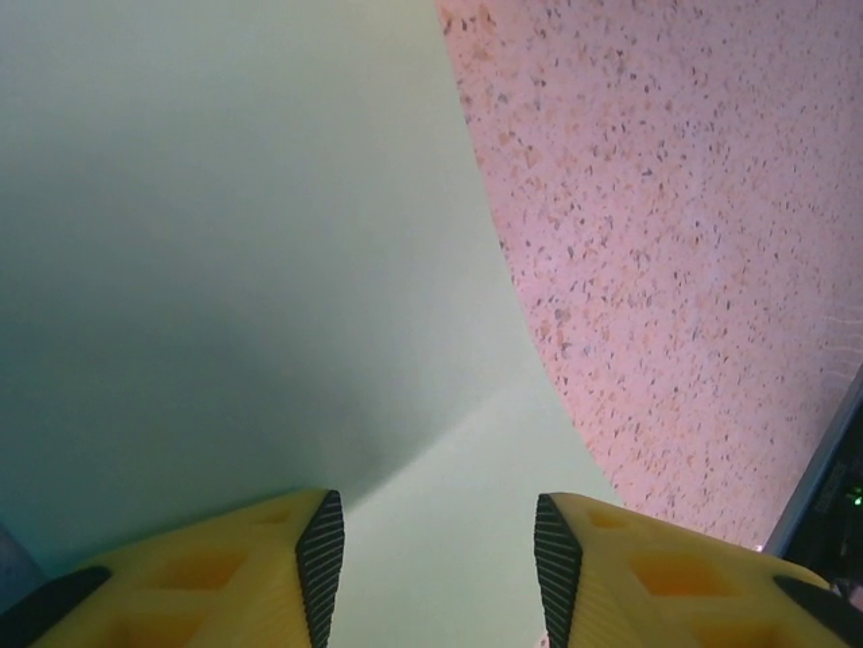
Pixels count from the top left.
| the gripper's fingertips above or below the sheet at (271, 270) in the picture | below |
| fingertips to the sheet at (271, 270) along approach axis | 0.010 m |
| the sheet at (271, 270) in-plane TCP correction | left by 0.027 m and up by 0.042 m |
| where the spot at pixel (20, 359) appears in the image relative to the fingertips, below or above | above |
